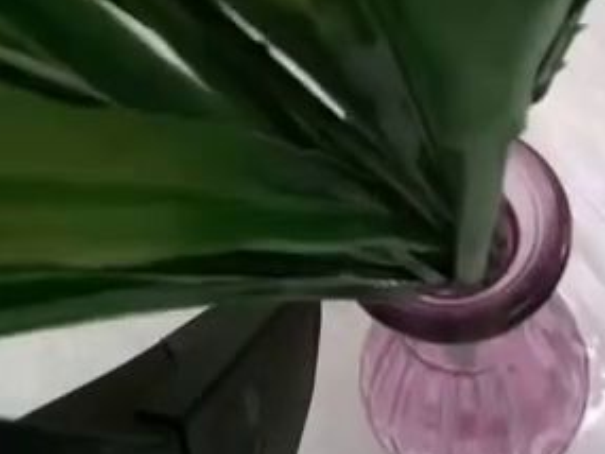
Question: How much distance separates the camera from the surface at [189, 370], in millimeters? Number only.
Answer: 72

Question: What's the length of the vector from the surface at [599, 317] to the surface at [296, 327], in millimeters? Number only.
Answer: 169

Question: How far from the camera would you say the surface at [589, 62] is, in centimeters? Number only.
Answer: 26

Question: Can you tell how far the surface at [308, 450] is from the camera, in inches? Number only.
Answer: 9

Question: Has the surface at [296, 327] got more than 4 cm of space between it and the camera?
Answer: yes

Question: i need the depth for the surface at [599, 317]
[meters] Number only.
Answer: 0.22

